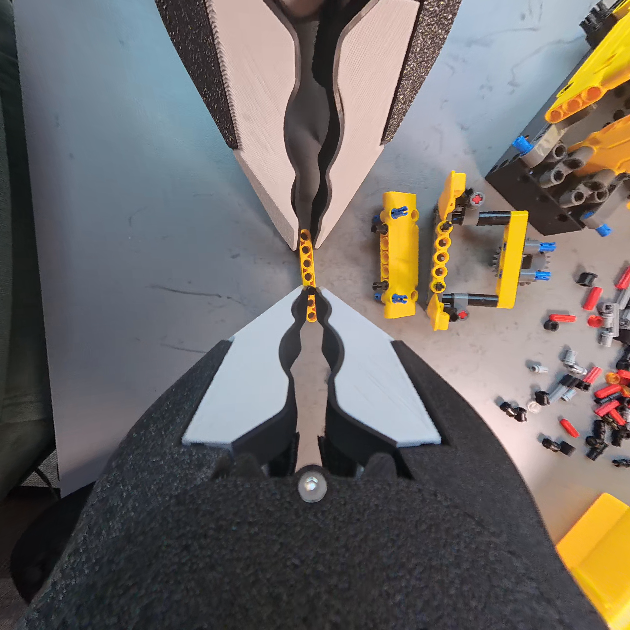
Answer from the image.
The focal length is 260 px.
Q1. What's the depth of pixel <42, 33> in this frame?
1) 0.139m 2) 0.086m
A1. 1

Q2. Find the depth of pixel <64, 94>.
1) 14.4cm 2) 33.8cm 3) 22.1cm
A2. 1

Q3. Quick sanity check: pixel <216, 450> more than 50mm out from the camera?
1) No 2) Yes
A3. 2

